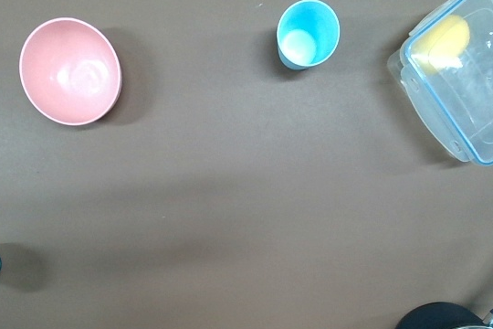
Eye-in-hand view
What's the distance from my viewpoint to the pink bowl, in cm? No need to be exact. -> 50 cm
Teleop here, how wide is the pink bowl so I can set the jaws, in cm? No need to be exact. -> 13 cm
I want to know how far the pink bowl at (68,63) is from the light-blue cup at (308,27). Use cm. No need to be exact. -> 34 cm
